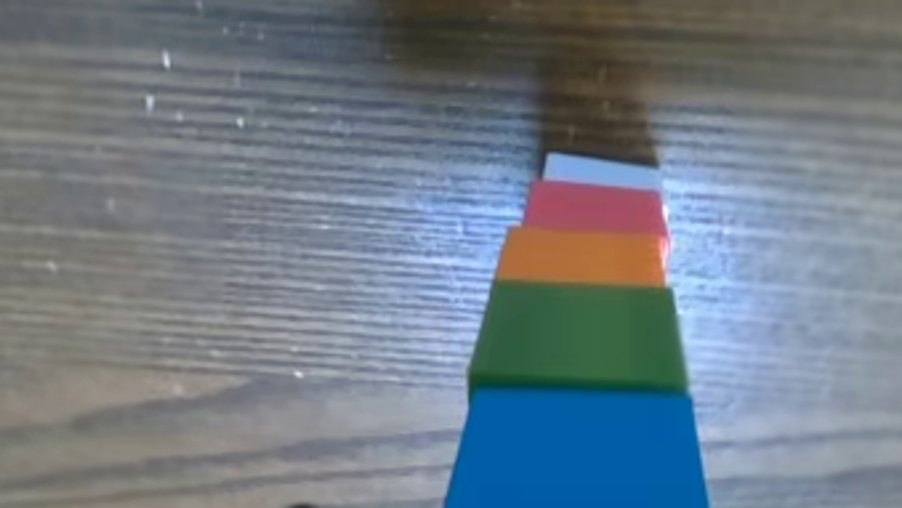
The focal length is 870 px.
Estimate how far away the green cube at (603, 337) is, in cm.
10.9
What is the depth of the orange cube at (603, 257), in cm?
13.1
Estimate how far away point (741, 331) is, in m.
0.214
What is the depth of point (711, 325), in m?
0.214
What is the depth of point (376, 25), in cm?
18.8
